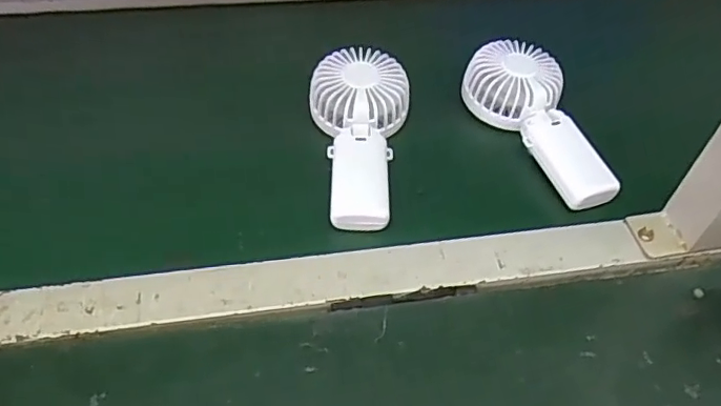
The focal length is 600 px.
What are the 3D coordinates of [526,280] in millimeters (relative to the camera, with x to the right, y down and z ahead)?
(121, 57, 436)

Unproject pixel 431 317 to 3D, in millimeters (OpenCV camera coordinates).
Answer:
(49, 79, 415)

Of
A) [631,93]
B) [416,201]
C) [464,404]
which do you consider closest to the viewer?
[464,404]

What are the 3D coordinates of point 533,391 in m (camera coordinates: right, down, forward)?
(0.112, 0.122, 0.384)

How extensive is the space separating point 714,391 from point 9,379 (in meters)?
0.447

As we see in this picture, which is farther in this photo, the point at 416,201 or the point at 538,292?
the point at 416,201

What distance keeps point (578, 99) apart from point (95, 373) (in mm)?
503

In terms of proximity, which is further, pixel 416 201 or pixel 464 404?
pixel 416 201

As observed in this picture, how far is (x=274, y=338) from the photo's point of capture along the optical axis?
0.396m

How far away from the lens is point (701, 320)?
42.4 centimetres

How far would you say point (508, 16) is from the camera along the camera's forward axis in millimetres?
685

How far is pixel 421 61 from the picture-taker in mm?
599

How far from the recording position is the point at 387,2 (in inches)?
26.94

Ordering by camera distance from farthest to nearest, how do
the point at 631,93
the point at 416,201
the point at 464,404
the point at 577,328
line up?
1. the point at 631,93
2. the point at 416,201
3. the point at 577,328
4. the point at 464,404

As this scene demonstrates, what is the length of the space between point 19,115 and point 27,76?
6.3cm

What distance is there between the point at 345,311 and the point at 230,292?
0.080 m

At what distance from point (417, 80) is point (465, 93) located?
1.92 inches

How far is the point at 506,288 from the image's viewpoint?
43.3cm

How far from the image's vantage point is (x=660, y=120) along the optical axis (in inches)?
22.05

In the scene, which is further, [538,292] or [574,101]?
[574,101]

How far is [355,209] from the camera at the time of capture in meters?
0.456

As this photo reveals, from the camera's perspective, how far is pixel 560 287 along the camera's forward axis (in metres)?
0.436

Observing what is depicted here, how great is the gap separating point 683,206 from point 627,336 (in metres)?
0.114
